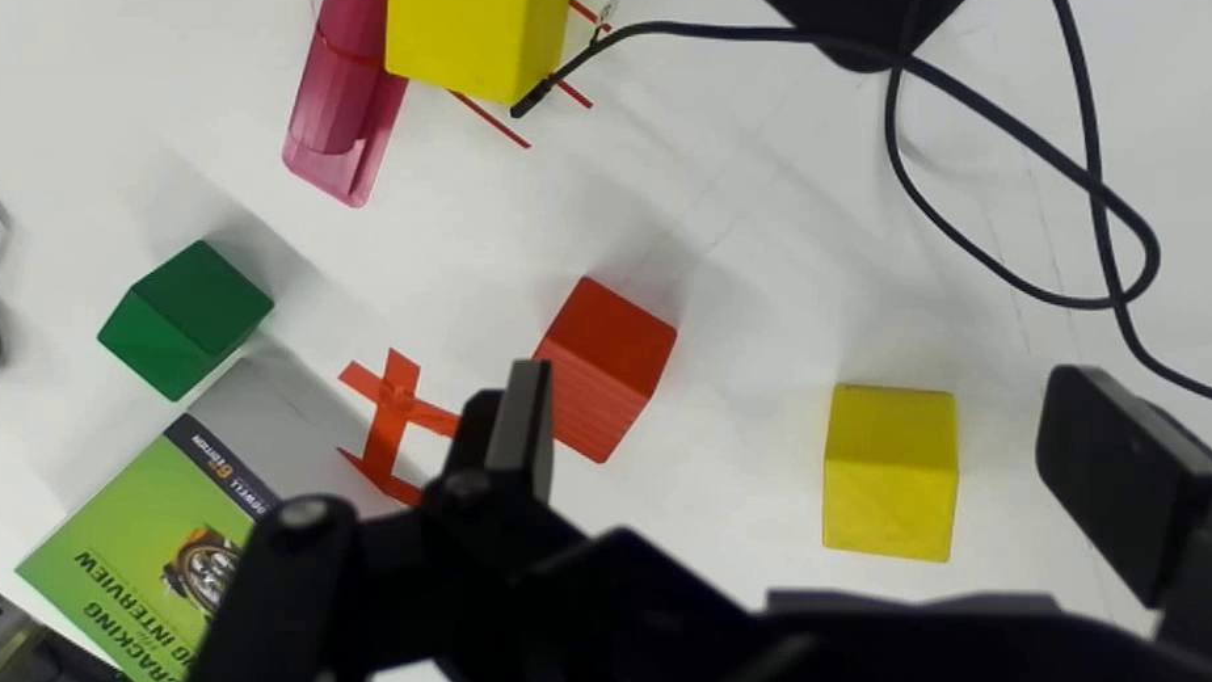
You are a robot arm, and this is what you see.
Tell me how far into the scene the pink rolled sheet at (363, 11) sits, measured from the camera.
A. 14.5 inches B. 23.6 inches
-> A.
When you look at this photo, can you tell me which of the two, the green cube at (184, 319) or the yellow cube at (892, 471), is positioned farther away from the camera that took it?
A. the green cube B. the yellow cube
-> A.
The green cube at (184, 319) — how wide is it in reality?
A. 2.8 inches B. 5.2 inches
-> A.
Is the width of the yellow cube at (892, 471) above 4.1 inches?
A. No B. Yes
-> A.
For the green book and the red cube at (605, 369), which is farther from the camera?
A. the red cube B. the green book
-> B.
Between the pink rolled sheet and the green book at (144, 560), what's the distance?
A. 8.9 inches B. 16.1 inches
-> B.
